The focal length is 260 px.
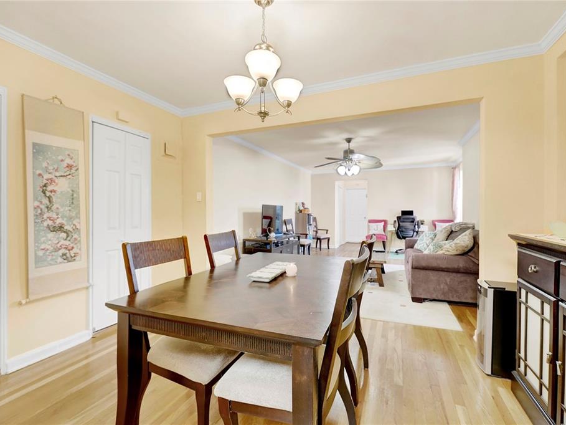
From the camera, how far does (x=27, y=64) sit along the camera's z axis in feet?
7.05

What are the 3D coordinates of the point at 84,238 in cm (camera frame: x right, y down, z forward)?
(-179, 23, 247)

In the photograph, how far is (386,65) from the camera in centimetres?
236

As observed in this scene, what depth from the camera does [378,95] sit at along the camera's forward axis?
99.6 inches

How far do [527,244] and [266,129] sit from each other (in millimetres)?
2611

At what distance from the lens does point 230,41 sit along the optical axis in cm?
207

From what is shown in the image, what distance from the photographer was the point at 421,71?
235 cm

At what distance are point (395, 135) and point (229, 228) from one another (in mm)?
3270

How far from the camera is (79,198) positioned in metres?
2.43

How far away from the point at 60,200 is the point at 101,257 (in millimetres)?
635

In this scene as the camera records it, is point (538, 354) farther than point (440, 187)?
No

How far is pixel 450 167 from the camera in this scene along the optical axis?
7.10m

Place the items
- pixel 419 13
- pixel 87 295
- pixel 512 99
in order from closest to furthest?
pixel 419 13, pixel 512 99, pixel 87 295

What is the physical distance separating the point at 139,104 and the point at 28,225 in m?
1.65

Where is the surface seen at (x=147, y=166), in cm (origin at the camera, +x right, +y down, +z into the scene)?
(-155, -53, 311)

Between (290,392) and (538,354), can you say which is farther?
(538,354)

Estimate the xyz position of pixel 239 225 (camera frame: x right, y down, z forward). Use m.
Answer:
(-0.78, 0.23, 4.84)

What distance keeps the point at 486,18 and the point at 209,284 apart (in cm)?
250

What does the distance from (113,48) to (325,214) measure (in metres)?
7.00

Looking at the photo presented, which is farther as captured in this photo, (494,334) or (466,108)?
(466,108)

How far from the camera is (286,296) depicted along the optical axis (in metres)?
1.27

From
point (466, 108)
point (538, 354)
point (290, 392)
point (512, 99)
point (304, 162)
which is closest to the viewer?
point (290, 392)

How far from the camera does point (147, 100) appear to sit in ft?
10.2
